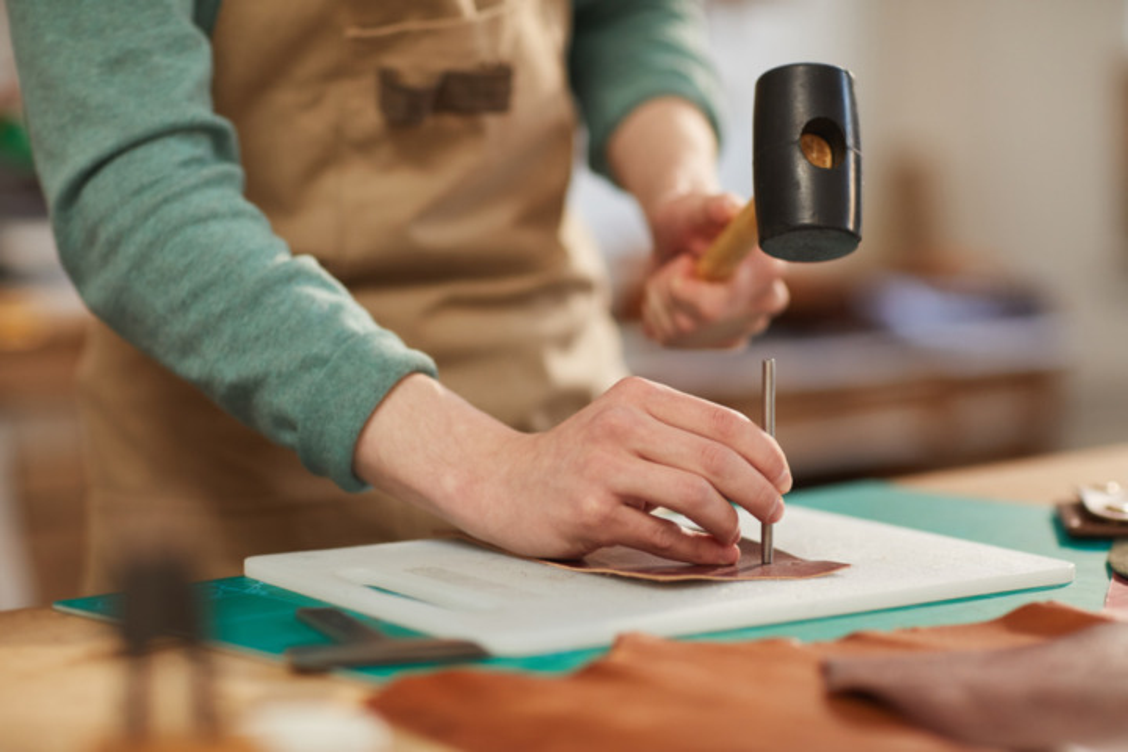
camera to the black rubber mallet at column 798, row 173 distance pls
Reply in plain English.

The camera is separated from the black rubber mallet at column 798, row 173 by 827 mm.

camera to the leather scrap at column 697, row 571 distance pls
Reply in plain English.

The camera is separated from the leather scrap at column 697, row 571 by 783 mm.

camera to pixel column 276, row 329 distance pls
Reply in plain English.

The camera is separated from pixel column 276, row 329 by 812 mm.

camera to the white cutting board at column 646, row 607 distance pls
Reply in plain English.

The camera is separated from the white cutting board at column 646, row 607 by 726 mm.

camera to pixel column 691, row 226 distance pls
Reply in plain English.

The camera is separated from pixel column 691, row 226 by 1050 mm.

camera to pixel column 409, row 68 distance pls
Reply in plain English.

The camera is separated from pixel column 409, row 68 by 991 mm.

